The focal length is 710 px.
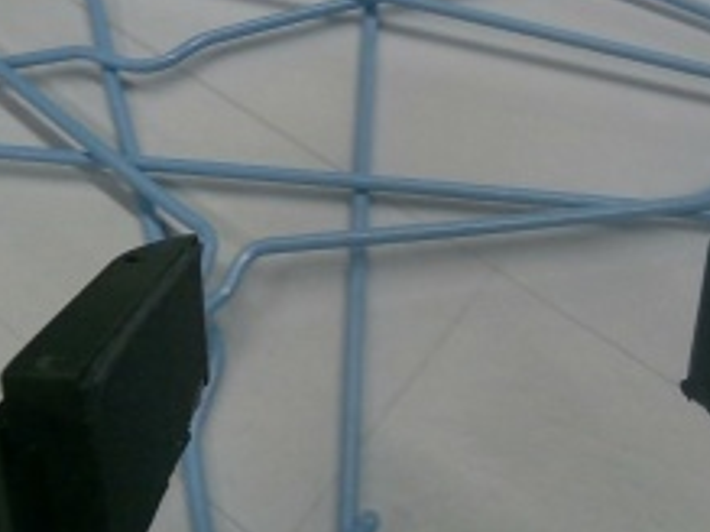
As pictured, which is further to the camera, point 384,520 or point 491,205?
point 491,205

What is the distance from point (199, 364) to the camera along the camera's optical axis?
3.64 inches

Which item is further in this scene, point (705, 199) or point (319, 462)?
point (705, 199)

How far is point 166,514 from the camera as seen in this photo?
16.6cm

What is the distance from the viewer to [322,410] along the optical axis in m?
0.18

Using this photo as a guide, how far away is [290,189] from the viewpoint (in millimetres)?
206

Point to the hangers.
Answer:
[371,11]

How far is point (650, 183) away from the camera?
0.679 feet

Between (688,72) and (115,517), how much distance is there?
22.4cm

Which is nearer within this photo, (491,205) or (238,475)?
(238,475)

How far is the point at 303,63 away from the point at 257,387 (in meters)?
0.11

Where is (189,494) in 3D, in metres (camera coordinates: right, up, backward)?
(-0.038, -0.053, -0.167)

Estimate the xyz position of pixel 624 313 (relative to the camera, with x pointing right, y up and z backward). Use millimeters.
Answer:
(73, -13, -187)

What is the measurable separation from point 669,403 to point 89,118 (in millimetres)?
185

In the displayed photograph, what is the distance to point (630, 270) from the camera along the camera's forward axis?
0.19 meters

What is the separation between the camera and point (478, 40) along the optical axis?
0.766ft

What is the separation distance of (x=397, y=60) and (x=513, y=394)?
0.379ft

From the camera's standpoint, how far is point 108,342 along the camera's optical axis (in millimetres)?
70
